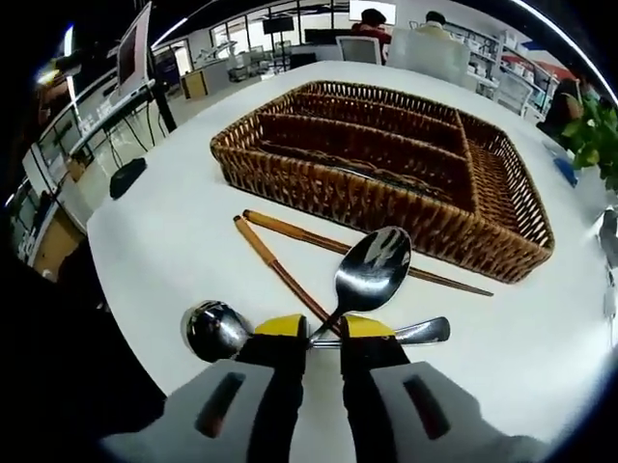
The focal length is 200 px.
Operator: The point at column 380, row 263 — depth?
Robot: 5.5 inches
Operator: distance from camera to the counter at column 174, row 241?
Robot: 7.4 inches
Operator: From the camera, how far is the point at column 180, row 147?
Robot: 14.1 inches
Operator: Which of the point at column 224, row 69 or the point at column 437, row 320 is the shorter distance from the camera?
Robot: the point at column 437, row 320
Operator: What depth does the camera see the point at column 348, row 202 at?
Robot: 6.3 inches
Operator: Need to know the nearer one: the point at column 194, row 249 or the point at column 316, row 109.
Robot: the point at column 194, row 249
